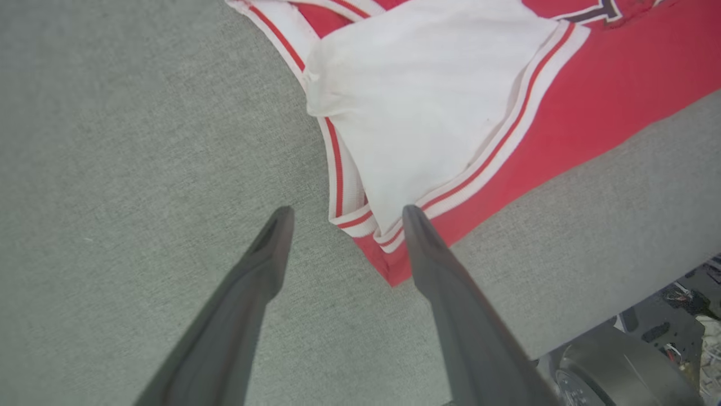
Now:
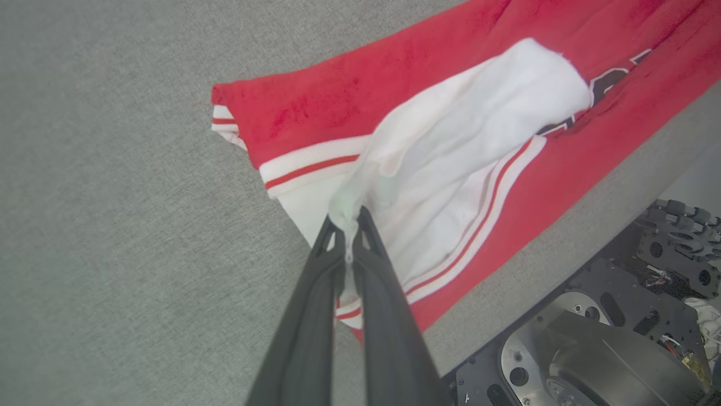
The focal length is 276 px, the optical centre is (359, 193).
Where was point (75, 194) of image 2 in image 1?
[186, 187]
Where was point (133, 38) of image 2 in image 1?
[246, 14]
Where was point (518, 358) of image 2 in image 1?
hidden
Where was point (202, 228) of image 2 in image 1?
[315, 237]
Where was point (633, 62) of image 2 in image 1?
out of view
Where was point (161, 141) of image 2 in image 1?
[278, 144]
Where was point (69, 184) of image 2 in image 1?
[179, 176]
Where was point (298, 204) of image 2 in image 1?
hidden
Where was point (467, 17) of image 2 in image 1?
[624, 44]
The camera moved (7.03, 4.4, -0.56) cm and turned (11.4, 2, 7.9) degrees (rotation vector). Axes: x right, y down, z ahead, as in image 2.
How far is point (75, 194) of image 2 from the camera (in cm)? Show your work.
Same point in image 1: (186, 187)
Lens distortion: too large to triangulate
Estimated depth ≈ 16.8 cm
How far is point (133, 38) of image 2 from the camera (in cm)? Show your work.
Same point in image 1: (246, 14)
Lens distortion: too large to triangulate
Estimated depth ≈ 18.2 cm
